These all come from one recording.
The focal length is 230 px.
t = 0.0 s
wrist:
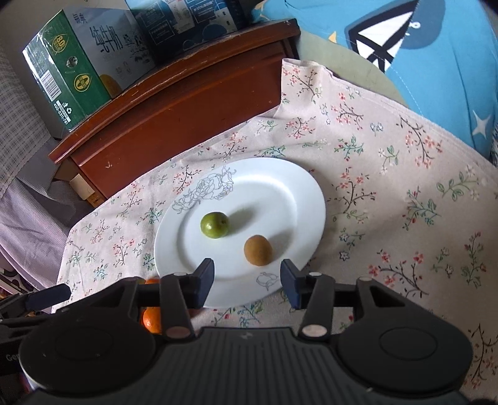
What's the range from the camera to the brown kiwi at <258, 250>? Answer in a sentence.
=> The camera's distance to the brown kiwi at <258, 250> comes out to 20.1cm.
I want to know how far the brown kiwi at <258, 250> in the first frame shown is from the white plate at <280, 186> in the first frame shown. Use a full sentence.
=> The real-world distance between the brown kiwi at <258, 250> in the first frame shown and the white plate at <280, 186> in the first frame shown is approximately 9.7cm.
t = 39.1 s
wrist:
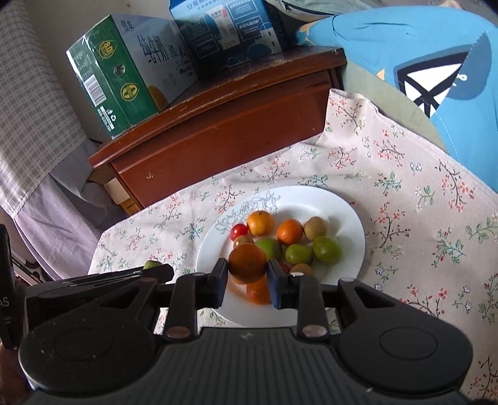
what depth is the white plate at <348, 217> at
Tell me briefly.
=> The camera depth at the white plate at <348, 217> is 24.9cm.
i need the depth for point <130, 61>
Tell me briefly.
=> Point <130, 61> has a depth from the camera of 26.3cm.
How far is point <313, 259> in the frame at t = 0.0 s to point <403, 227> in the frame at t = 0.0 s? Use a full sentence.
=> The straight-line distance between point <313, 259> in the frame at t = 0.0 s and point <403, 227> in the frame at t = 0.0 s is 9.4cm.
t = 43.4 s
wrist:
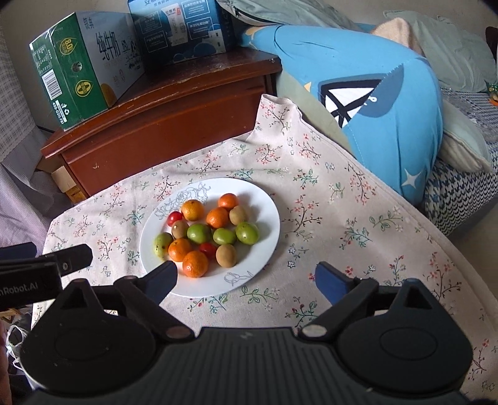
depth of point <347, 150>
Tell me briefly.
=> The camera depth at point <347, 150> is 26.1cm.
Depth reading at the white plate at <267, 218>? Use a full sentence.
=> The range from the camera to the white plate at <267, 218> is 31.0cm.
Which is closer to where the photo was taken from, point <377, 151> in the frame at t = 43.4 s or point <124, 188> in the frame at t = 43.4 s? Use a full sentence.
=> Of point <124, 188> in the frame at t = 43.4 s and point <377, 151> in the frame at t = 43.4 s, the one nearer the lens is point <377, 151> in the frame at t = 43.4 s.
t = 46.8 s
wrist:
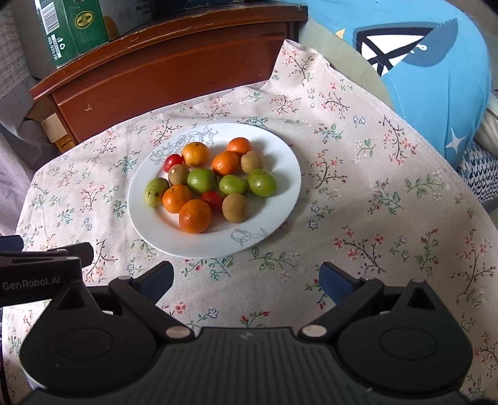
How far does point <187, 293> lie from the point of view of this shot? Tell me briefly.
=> Measured from the camera, point <187, 293> is 19.6cm away.
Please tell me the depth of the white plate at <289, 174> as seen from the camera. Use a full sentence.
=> The estimated depth of the white plate at <289, 174> from the camera is 25.0cm.
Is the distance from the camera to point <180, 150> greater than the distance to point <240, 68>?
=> no
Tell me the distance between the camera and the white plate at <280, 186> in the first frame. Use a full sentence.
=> The white plate at <280, 186> in the first frame sits 26.9cm from the camera.
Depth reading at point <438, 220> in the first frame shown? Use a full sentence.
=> The estimated depth of point <438, 220> in the first frame shown from the camera is 16.5cm.
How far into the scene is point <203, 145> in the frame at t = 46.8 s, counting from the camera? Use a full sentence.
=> Along the camera's viewing axis, point <203, 145> in the frame at t = 46.8 s is 26.6cm out.
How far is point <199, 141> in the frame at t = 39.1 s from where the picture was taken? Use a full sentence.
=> From the lens, point <199, 141> in the frame at t = 39.1 s is about 37.7cm away.
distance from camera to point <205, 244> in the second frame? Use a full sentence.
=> The range from the camera to point <205, 244> in the second frame is 30.3cm.
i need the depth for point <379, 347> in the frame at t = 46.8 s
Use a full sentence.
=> Point <379, 347> in the frame at t = 46.8 s sits 4.5cm from the camera.
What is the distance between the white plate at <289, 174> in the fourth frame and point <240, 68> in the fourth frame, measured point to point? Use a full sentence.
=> Going straight from the white plate at <289, 174> in the fourth frame to point <240, 68> in the fourth frame covers 22.9cm.
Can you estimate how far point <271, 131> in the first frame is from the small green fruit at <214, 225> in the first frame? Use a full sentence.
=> Between the small green fruit at <214, 225> in the first frame and point <271, 131> in the first frame, the distance is 19.0cm.
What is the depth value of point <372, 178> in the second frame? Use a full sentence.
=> Point <372, 178> in the second frame appears at a camera distance of 28.4cm.
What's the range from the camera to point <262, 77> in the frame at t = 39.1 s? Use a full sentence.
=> Looking through the camera, point <262, 77> in the frame at t = 39.1 s is about 30.3cm away.
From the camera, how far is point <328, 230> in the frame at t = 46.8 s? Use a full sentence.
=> Point <328, 230> in the frame at t = 46.8 s lies at roughly 21.8cm from the camera.
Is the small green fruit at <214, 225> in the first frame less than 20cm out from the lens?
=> no
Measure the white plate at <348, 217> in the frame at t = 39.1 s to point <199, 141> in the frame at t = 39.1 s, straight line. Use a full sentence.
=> Between the white plate at <348, 217> in the frame at t = 39.1 s and point <199, 141> in the frame at t = 39.1 s, the distance is 26.7cm.
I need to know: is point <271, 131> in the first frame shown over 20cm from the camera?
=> yes
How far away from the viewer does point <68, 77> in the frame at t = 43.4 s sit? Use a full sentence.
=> Point <68, 77> in the frame at t = 43.4 s lies at roughly 24.8cm from the camera.
